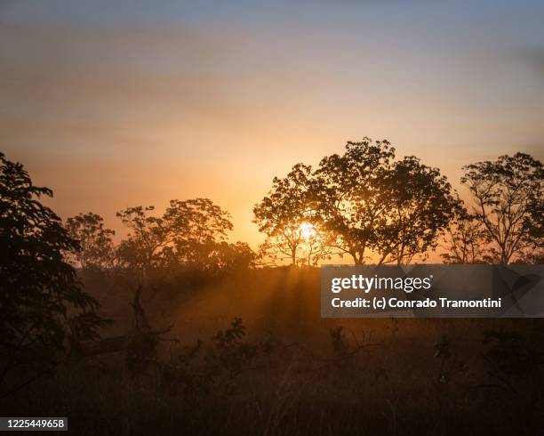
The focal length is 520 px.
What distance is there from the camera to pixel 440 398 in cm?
693

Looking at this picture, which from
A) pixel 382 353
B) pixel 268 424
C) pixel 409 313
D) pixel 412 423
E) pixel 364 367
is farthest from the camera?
pixel 409 313

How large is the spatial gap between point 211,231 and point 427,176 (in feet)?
71.0

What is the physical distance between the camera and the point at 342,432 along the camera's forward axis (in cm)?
558

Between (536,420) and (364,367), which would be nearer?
(536,420)

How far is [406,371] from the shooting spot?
12125 millimetres

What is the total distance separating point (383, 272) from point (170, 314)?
12.3 meters

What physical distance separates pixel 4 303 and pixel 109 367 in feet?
18.1

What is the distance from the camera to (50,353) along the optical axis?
23.3ft

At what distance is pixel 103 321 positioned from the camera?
714cm

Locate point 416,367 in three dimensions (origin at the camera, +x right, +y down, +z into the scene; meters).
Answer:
(3.81, 3.93, 13.64)

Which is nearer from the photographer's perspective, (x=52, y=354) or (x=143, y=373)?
(x=52, y=354)

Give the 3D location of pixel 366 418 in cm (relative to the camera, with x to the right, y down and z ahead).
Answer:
(110, 232, 599)

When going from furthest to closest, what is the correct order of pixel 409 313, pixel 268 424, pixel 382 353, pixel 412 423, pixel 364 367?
pixel 409 313 → pixel 382 353 → pixel 364 367 → pixel 412 423 → pixel 268 424

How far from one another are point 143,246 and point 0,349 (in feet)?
135

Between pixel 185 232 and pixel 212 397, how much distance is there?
134 feet

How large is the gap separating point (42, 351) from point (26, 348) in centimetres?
22

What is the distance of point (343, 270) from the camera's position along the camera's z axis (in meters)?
29.5

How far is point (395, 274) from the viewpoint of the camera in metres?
28.0

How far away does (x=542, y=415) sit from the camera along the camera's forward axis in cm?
638

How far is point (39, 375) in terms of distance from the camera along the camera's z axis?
21.8 feet

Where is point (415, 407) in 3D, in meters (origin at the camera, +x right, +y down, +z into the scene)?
(1.80, 2.37, 6.49)

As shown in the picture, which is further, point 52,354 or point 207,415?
point 52,354
